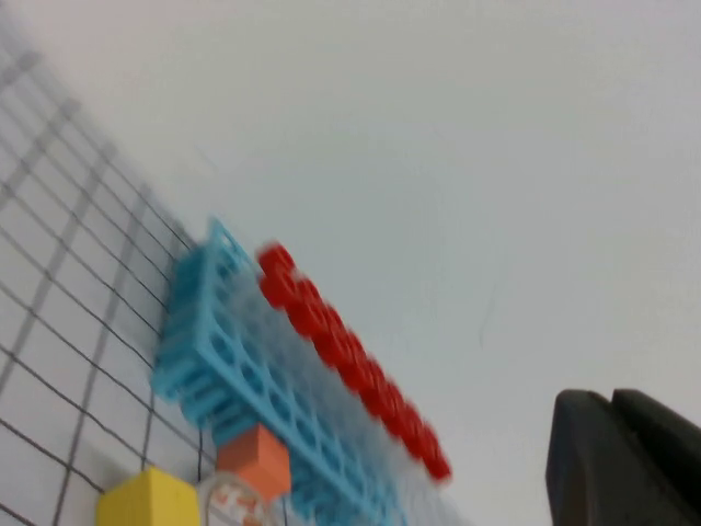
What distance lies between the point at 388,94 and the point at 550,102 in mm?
165

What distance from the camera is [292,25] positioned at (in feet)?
1.973

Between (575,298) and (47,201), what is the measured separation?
0.586 m

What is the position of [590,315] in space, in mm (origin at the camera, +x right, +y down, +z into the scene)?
(287, 55, 809)

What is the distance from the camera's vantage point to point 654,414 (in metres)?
0.101

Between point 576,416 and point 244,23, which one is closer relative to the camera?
point 576,416

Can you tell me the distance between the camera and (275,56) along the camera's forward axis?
0.612 meters

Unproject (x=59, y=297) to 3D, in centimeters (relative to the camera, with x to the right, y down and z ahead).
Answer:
(-17.4, 1.7, 39.7)

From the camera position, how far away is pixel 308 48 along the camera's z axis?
612 mm

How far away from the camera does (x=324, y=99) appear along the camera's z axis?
637mm

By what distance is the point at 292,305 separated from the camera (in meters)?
0.455

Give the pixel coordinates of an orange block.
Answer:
[255, 460]

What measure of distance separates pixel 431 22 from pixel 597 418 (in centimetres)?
57.4

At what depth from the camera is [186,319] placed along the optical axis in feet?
1.564

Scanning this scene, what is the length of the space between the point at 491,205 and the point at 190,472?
0.439 metres

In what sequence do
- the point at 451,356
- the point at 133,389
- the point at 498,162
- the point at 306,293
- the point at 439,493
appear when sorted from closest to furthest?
the point at 133,389, the point at 306,293, the point at 498,162, the point at 451,356, the point at 439,493

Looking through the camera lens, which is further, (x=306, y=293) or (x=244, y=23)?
(x=244, y=23)

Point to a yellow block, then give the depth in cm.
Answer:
(148, 502), 30.1 cm

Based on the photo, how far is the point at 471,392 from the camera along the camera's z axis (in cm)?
85.9

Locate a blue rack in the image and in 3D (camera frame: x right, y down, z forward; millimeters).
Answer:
[226,356], at (-87, 60, 454)
